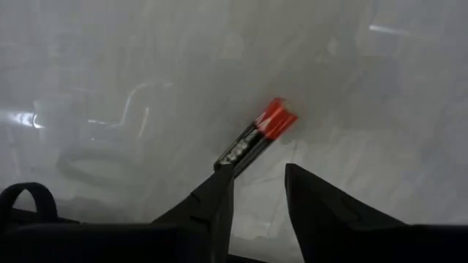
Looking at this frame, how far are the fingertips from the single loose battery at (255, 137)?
2 centimetres
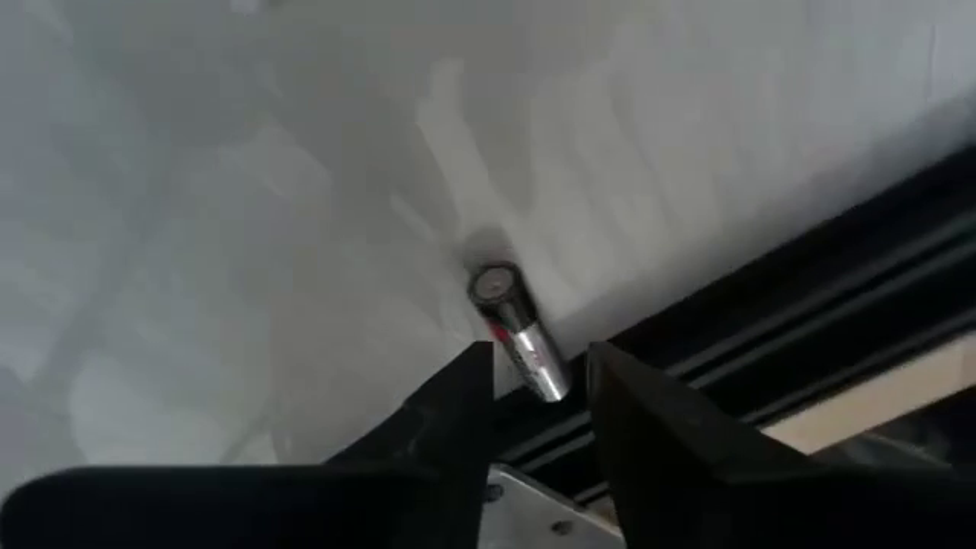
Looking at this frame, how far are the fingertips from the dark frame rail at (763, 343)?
10 centimetres
